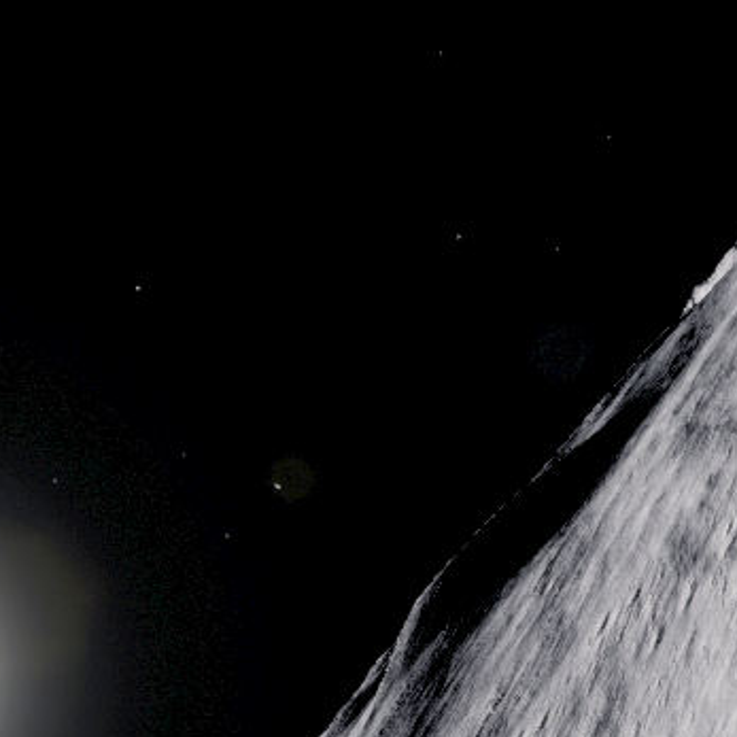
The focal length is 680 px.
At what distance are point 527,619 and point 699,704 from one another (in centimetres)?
3590

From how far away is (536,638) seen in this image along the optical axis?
4413 cm

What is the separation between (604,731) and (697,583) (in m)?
6.54

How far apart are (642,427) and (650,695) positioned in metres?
58.2

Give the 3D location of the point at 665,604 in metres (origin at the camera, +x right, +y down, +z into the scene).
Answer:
(11.81, 9.38, 25.40)

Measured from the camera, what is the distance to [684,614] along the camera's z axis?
2275cm

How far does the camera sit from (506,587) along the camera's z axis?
7454 cm

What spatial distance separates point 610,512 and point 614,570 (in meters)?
13.1

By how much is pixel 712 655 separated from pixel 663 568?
10.3 metres

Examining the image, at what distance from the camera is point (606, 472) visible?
73951mm

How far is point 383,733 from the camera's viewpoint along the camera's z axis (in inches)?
2850

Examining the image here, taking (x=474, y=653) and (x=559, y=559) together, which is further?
(x=474, y=653)

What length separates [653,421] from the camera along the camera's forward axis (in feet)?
231

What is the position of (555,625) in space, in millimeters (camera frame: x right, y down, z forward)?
(12074, 16554, 41442)

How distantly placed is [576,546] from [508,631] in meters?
9.80

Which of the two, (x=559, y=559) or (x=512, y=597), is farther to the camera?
(x=512, y=597)

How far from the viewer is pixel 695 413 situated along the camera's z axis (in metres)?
44.1

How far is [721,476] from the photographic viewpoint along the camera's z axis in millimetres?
28854

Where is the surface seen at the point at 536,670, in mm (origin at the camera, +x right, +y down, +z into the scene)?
(10191, 18222, 38773)

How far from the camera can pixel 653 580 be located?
28.9 metres
